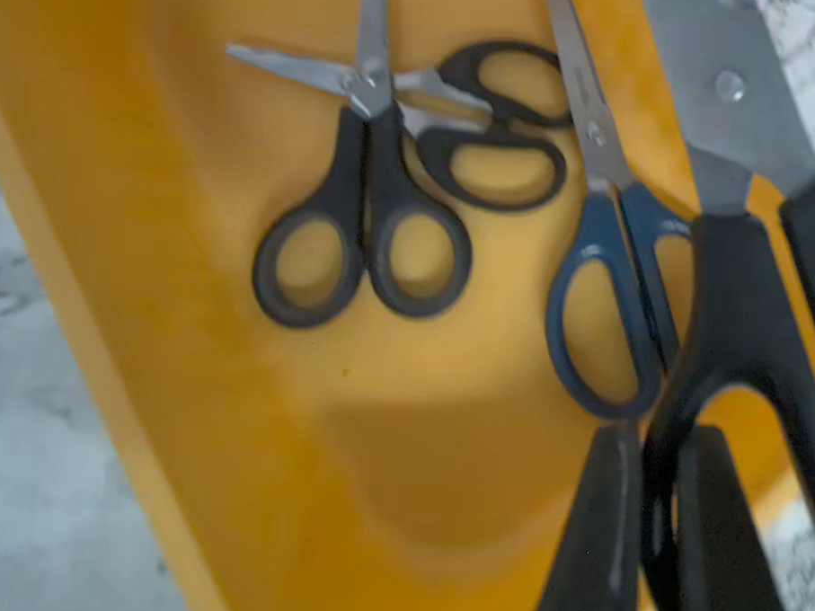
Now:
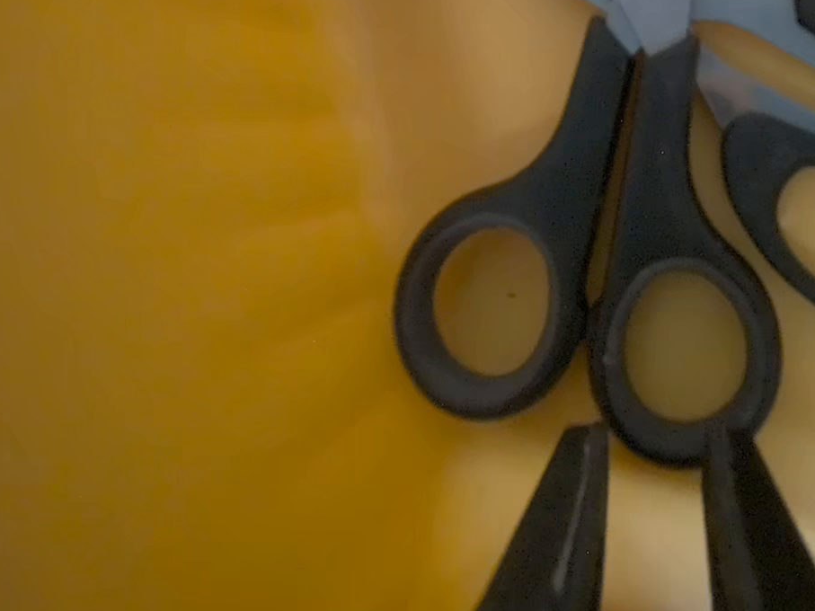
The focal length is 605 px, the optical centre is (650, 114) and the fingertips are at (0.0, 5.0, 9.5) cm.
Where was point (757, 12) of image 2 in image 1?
[422, 81]
